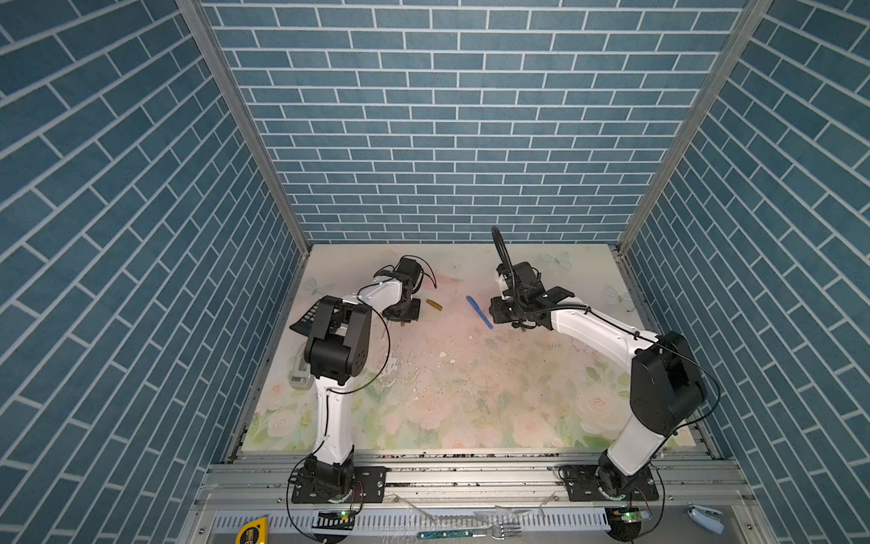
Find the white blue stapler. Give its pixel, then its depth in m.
(711, 520), 0.700 m
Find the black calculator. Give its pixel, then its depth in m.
(303, 326), 0.986 m
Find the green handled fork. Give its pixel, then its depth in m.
(499, 532), 0.690 m
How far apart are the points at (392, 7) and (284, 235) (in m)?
0.758
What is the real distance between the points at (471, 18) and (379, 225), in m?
0.676
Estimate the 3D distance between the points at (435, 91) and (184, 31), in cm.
55.1
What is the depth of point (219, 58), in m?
0.775
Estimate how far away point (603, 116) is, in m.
0.906
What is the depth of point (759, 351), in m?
0.718
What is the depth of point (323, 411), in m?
0.606
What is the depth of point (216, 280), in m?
0.798
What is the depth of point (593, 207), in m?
1.143
